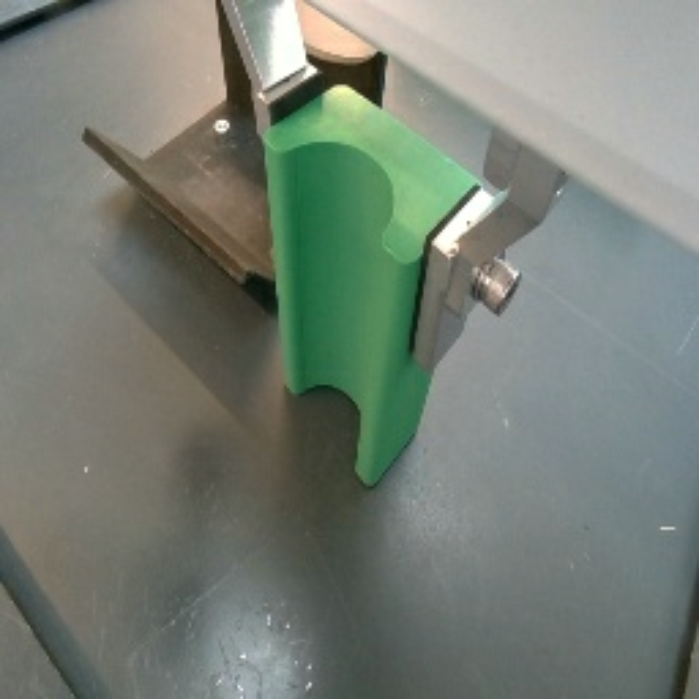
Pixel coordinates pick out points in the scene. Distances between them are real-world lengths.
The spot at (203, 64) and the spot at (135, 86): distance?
~5.2 cm.
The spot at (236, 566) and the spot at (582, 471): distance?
~15.8 cm.
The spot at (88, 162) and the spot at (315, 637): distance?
~25.1 cm.
